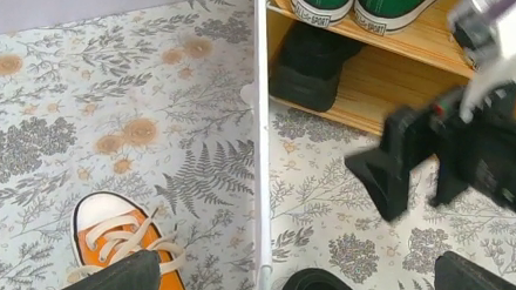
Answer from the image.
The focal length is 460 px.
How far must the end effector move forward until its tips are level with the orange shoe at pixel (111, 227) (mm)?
200 mm.

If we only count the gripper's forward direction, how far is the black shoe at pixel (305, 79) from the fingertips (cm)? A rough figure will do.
40 cm.

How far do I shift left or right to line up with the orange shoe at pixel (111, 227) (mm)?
Left 196 mm.

